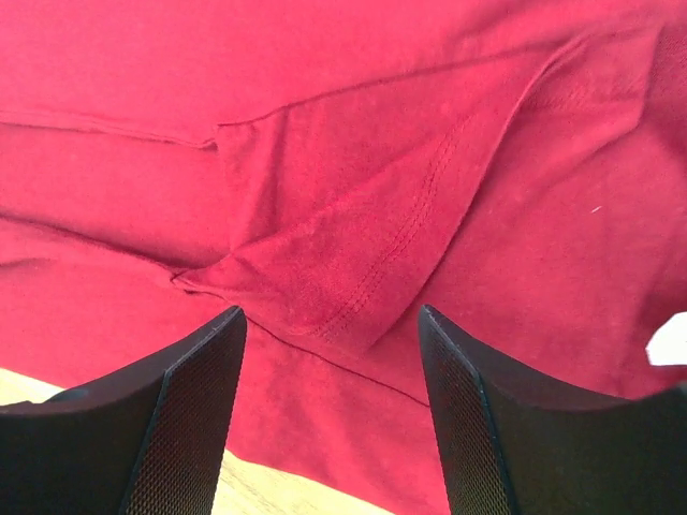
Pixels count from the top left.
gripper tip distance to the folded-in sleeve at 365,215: 0.065m
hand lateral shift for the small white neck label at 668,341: Right: 0.135m
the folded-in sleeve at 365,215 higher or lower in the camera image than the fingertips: Higher
